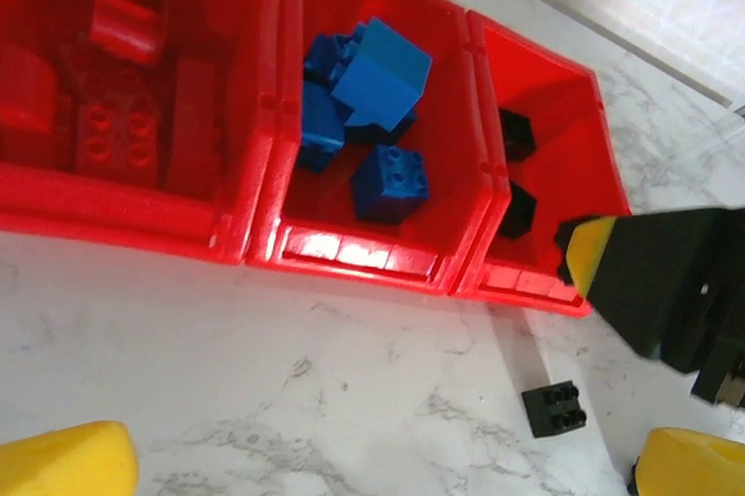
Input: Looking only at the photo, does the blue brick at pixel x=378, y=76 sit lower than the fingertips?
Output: no
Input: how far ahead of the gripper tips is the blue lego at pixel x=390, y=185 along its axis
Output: about 214 mm
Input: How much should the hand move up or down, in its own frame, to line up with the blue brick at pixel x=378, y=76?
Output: up 45 mm
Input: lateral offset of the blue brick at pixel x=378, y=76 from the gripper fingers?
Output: left 6 mm
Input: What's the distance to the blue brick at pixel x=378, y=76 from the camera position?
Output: about 250 mm
